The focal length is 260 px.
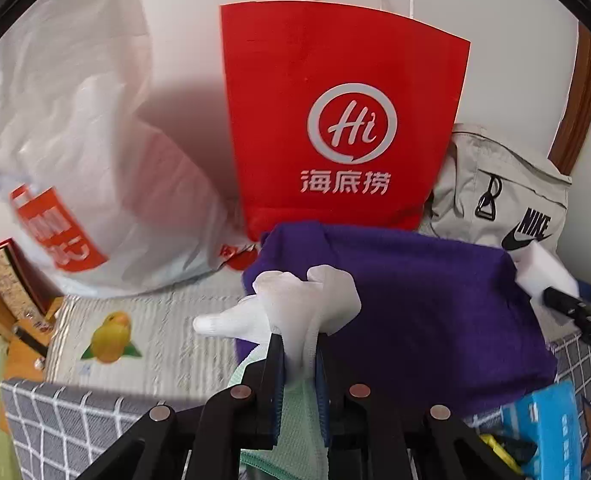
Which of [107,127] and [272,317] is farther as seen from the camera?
[107,127]

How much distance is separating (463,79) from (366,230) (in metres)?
0.209

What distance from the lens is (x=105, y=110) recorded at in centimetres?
12.3

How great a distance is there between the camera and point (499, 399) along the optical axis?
0.152 m

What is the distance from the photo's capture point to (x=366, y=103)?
0.210 m

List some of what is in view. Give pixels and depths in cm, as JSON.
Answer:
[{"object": "limp white glove", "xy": [298, 302], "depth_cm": 11.0}]

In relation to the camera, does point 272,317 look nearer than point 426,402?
Yes

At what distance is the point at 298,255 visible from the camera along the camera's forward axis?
285mm

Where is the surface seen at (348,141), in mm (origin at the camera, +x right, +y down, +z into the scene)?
(50, -96, 239)

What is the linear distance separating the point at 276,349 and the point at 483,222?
1.095ft

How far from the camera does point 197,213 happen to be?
0.251m

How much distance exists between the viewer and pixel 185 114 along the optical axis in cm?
29.5

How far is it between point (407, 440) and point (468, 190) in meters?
0.341

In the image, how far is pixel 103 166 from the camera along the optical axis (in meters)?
0.139

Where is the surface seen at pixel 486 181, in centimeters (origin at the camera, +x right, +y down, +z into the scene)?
(25.6, -8.9, 28.1)

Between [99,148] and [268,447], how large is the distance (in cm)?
18.9

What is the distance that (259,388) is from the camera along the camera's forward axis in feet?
0.242

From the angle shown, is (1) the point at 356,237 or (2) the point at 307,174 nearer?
(2) the point at 307,174
